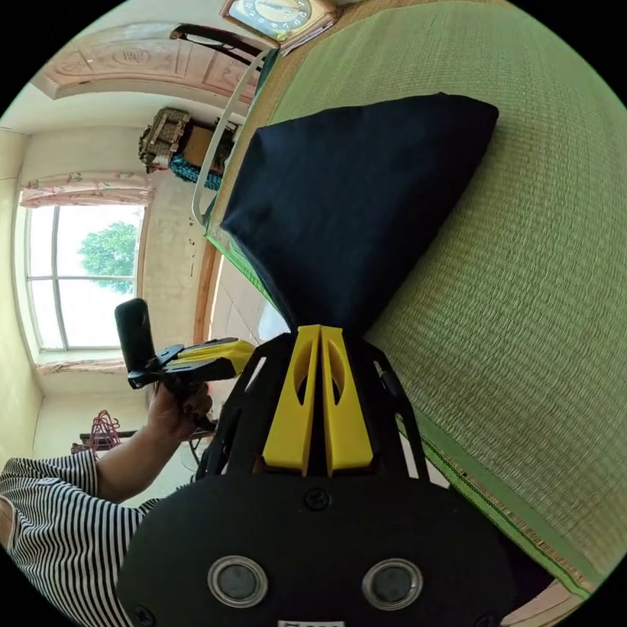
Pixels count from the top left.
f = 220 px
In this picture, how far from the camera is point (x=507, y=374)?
5.7in, roughly.

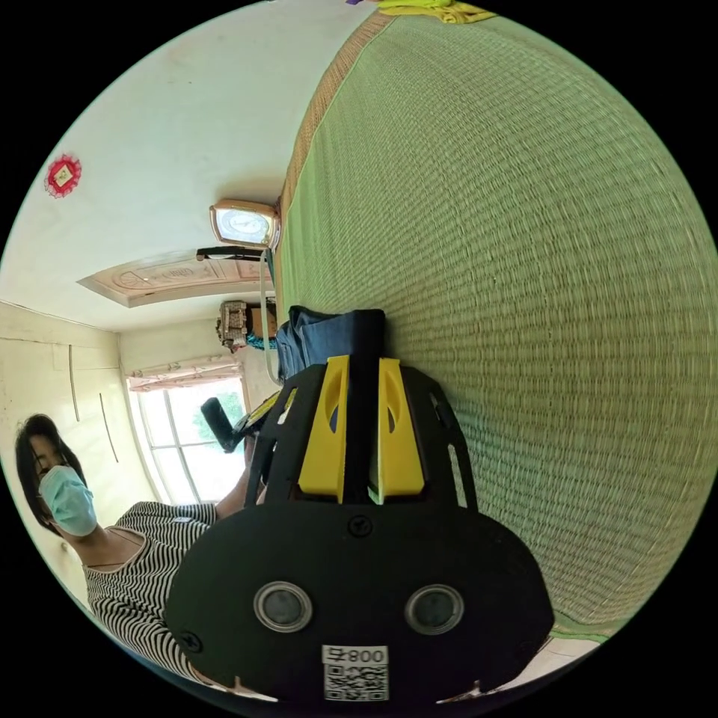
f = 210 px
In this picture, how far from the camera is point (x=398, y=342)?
8.5in, roughly.

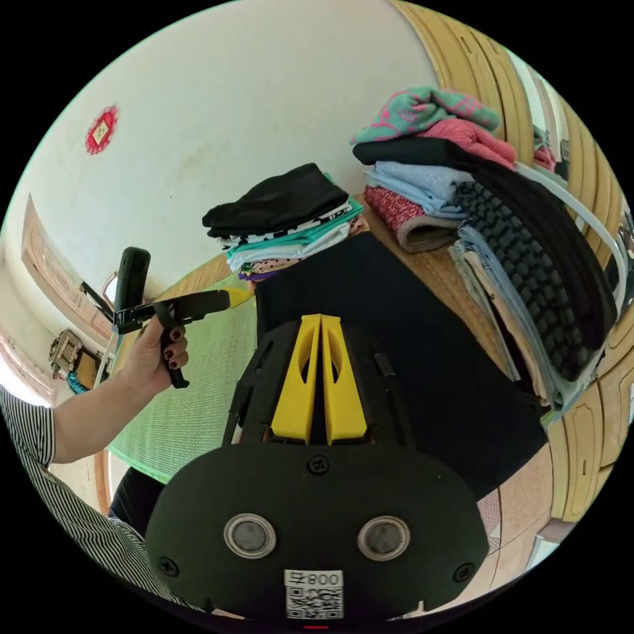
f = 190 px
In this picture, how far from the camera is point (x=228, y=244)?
16.3in, roughly.

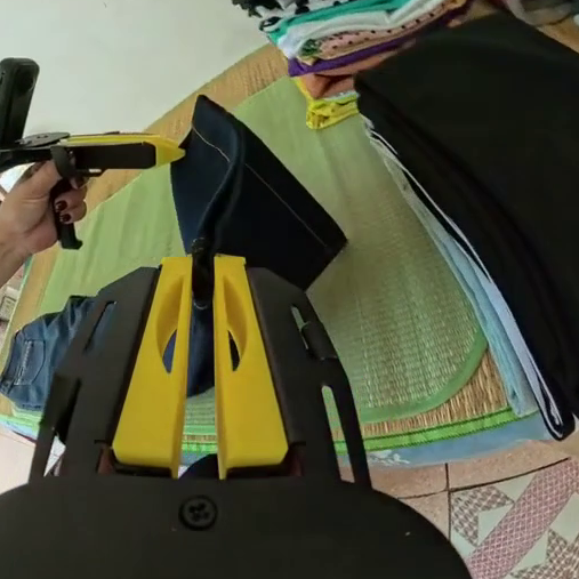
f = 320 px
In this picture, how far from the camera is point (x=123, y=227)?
35.8in, roughly.

